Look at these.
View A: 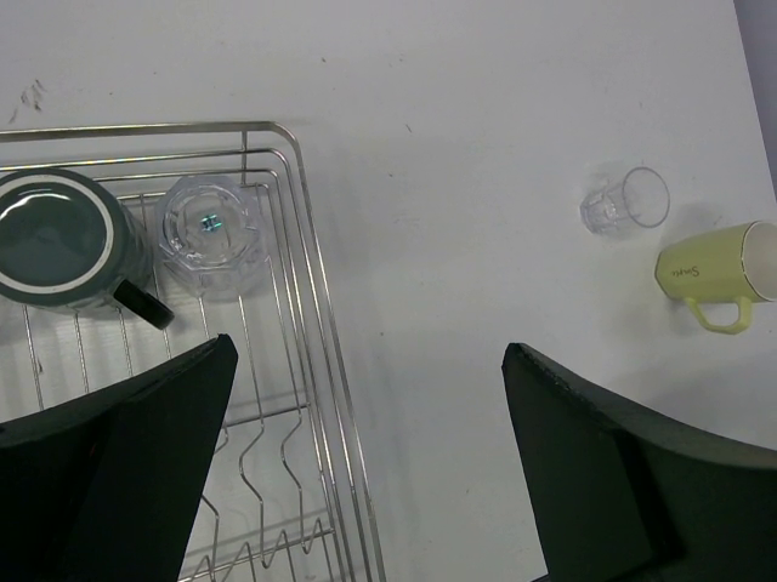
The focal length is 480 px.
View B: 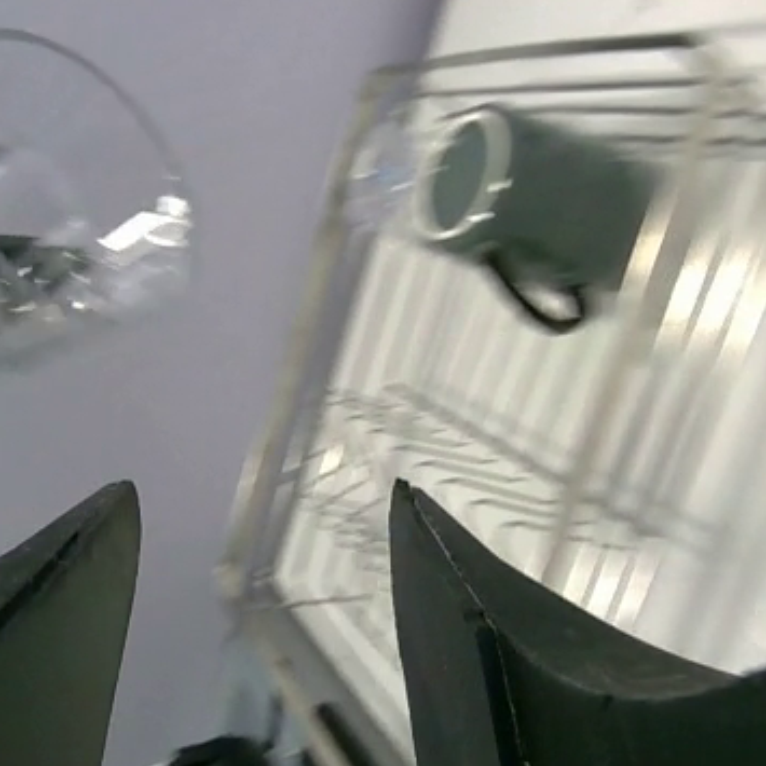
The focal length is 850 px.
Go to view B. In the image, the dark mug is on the right.
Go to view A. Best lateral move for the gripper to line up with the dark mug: left.
